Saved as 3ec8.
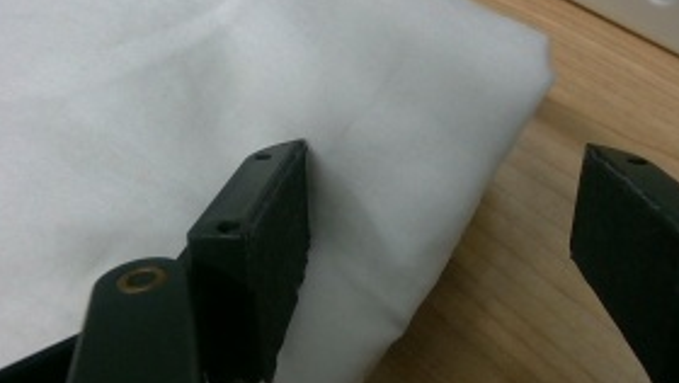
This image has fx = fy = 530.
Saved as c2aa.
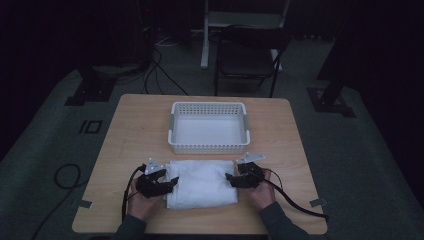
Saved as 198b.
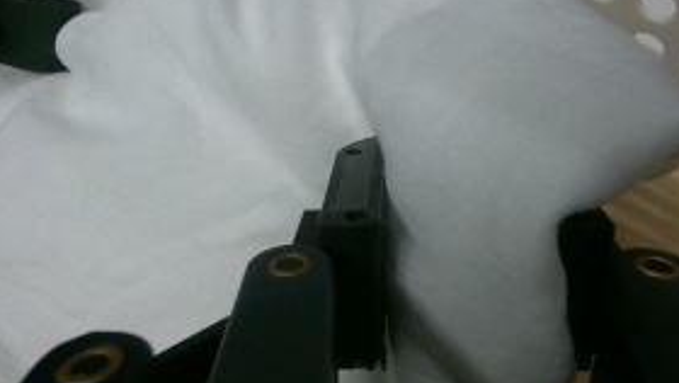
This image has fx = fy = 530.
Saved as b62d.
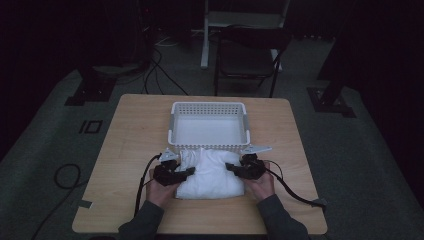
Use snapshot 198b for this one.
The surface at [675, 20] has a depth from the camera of 11.7 centimetres.
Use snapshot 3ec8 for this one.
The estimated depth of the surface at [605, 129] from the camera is 14.4 centimetres.
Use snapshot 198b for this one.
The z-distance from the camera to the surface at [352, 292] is 7.9 centimetres.
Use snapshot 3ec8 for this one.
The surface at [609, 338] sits 12.4 centimetres from the camera.
